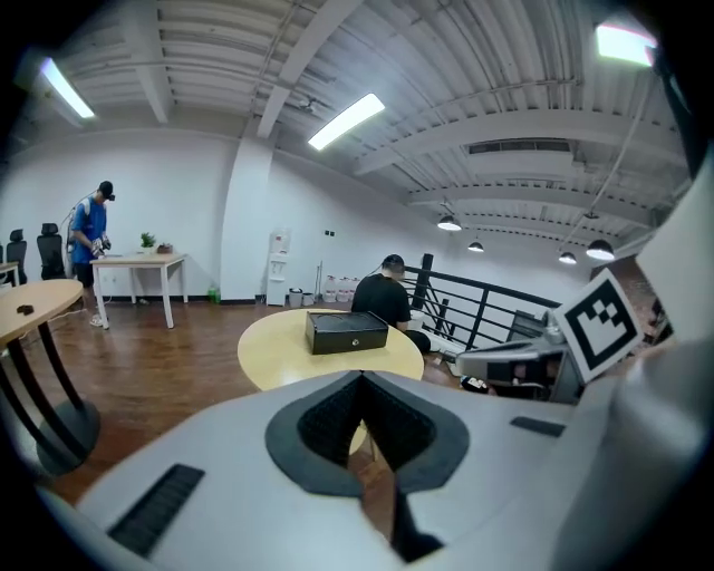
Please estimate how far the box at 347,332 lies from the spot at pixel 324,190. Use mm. About 3027 millimeters
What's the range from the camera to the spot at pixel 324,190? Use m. About 2.770 meters
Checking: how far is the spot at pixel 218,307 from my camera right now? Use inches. About 78.1 inches
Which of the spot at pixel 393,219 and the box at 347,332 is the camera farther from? The spot at pixel 393,219
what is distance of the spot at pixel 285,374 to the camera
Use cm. About 35.1 centimeters
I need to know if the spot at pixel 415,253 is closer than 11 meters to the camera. Yep
